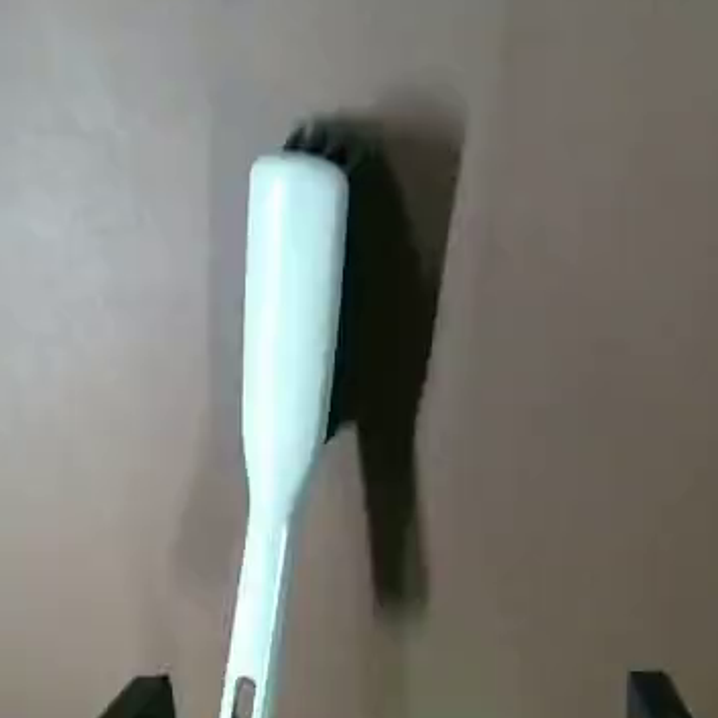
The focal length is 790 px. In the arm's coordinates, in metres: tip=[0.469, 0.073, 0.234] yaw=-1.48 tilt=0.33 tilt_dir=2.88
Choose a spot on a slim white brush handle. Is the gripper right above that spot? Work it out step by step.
Slim white brush handle: pixel (297, 189)
Spot straight below the gripper: (491, 319)
Offset right in the image ≈ -0.069 m
Offset up in the image ≈ 0.069 m
Image right, in the arm's axes = (cos(yaw), sin(yaw)) = (cos(-1.48), sin(-1.48)) = (0.091, -0.996)
Image up, in the arm's axes = (-sin(yaw), cos(yaw)) = (0.996, 0.091)
Move = offset right × image right + offset up × image up = -0.069 × (0.091, -0.996) + 0.069 × (0.996, 0.091) = (0.062, 0.075) m
Target = tip + move = (0.469, 0.073) + (0.062, 0.075) = (0.531, 0.148) m
Distance to move = √(0.062² + 0.075²) = 0.097 m
Lined up (within 0.02 m)? 0.097 ≥ 0.02, so no
